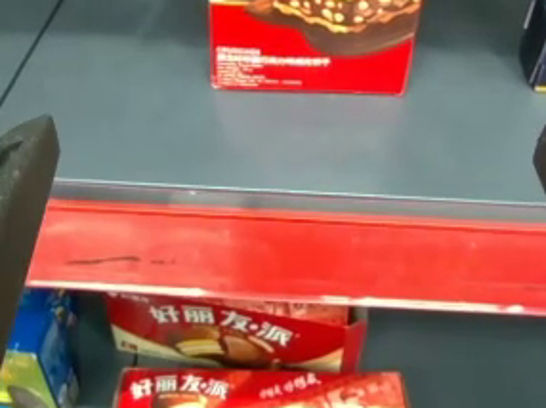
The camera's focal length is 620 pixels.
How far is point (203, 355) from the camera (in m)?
0.636
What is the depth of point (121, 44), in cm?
35.7
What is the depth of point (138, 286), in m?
0.280
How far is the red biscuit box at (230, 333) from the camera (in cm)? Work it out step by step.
Real span ≈ 25.5 cm
Edge pixels: (113, 327), (361, 341)
Span in the image = √((361 − 113)² + (341 − 327)²) = 248 px
Distance = focal length × real span ÷ span in the image = 620 × 25.5 ÷ 248 = 63.8 cm
